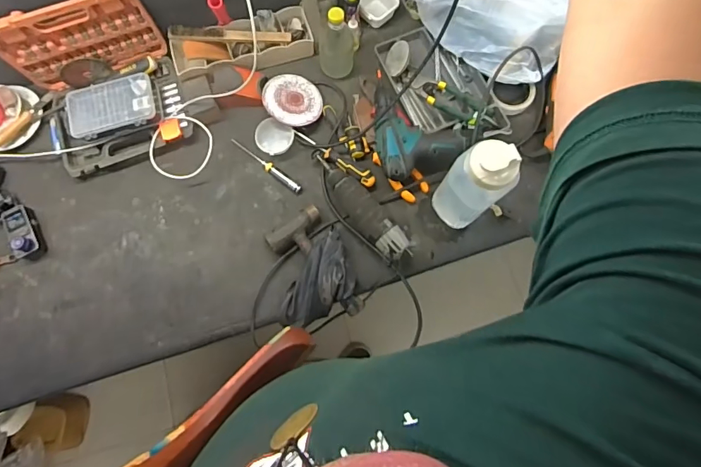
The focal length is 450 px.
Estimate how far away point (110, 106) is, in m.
0.813
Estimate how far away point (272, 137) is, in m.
0.853
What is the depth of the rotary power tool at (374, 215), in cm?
80.7
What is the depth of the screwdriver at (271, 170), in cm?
84.9
